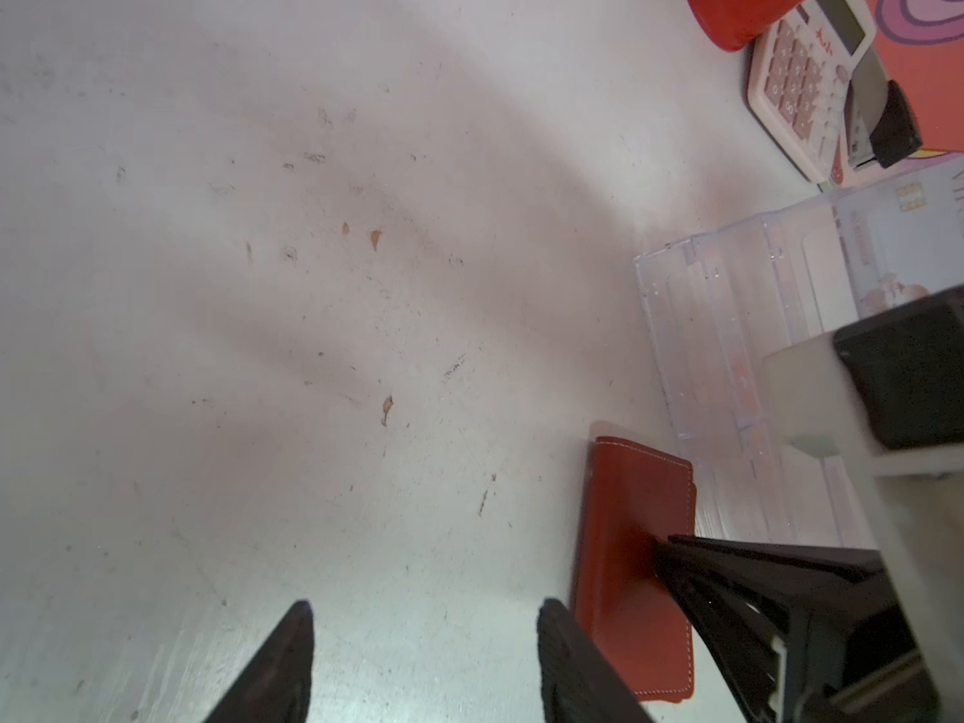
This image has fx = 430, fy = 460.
Looking from the camera, on which side of the wallet at x=632, y=570 would you fail to find the pale card marked VIP at x=931, y=228, right or left?
Left

If the pale card marked VIP at x=931, y=228 were pushed directly toward the centre of the photo, which way would it move in the image, right or left?
Left

On a round trip from its current spot to the wallet at x=632, y=570 and back, does the gripper's return leg head left in the camera view?
Yes

